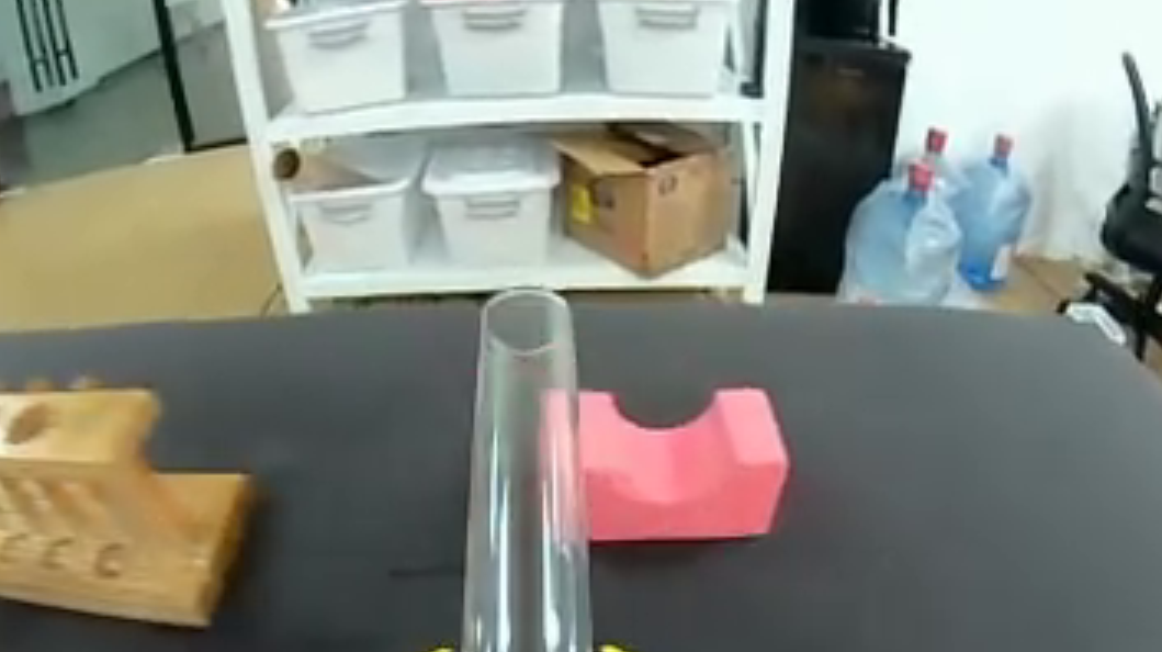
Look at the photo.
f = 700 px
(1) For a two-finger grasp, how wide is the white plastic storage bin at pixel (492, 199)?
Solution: 26.2 centimeters
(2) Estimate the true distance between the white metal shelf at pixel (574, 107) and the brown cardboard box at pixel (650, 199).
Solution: 25.5 centimeters
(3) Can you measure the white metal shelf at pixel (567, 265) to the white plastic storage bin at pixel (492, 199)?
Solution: 24.8 centimeters
